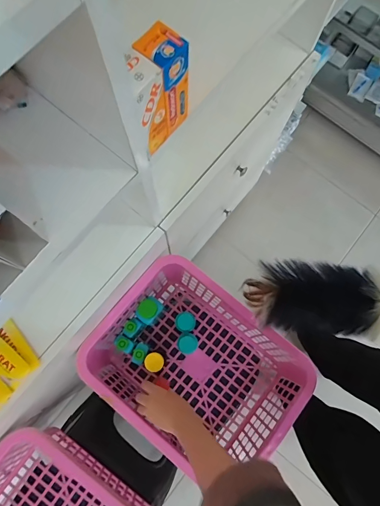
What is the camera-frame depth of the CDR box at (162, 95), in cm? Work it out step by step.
Edge pixels: (157, 21), (157, 150)
Physical size across the line of sight: about 13.5 cm
Apparent size = 150 - 21 = 129 px
Focal length: about 320 px
Distance from the camera = focal length * physical size / apparent size = 320 * 13.5 / 129 = 33.5 cm
